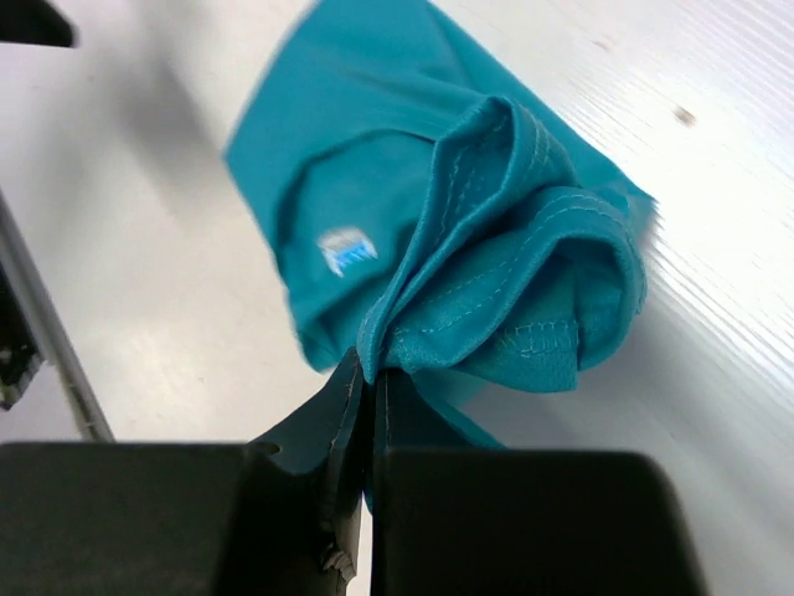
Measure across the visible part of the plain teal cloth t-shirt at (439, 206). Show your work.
Actual span ≈ 19.7 cm
Endpoints: (306, 358), (536, 97)
Span in the image = √((536 − 306)² + (358 − 97)²) = 348 px
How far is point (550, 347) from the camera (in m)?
0.117
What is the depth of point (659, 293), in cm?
22.9
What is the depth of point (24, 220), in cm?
55.7
